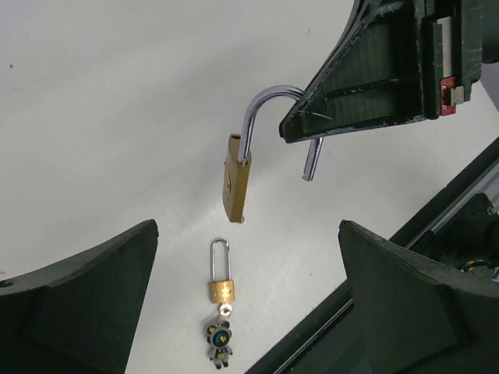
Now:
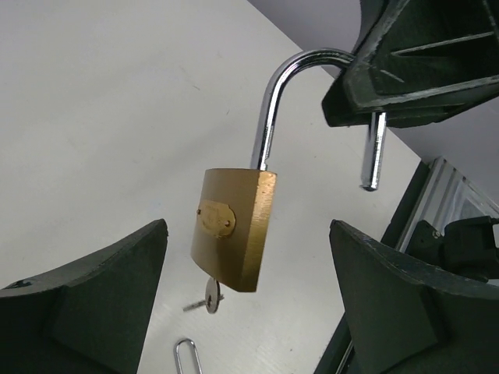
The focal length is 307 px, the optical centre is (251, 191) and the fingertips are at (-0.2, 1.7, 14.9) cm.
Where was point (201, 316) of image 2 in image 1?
[239, 226]
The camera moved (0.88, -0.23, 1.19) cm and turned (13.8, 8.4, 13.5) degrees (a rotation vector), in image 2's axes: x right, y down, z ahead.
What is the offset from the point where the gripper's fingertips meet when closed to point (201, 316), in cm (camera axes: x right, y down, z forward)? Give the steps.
Same point in image 1: (239, 226)
Lens distortion: small
With the camera's turn undone = (239, 226) rotated by (-13.8, -8.4, -13.5) degrees = (210, 313)
Disparity in x = 210 − 201 = 9 px, too small to triangulate
Estimated depth ≈ 37.2 cm
Right of the camera = (x − centre x) × depth ÷ focal length = (201 − 251) × 37.2 ÷ 307 = -6.1 cm
Down from the camera = (y − centre y) × depth ÷ focal length = (316 − 191) × 37.2 ÷ 307 = 15.1 cm
From the fingertips = (right, down, depth) − fingertips = (-6.1, 15.1, 37.2) − (-0.2, 1.7, 14.9) = (-5.9, 13.4, 22.3) cm
Between the fingers? no
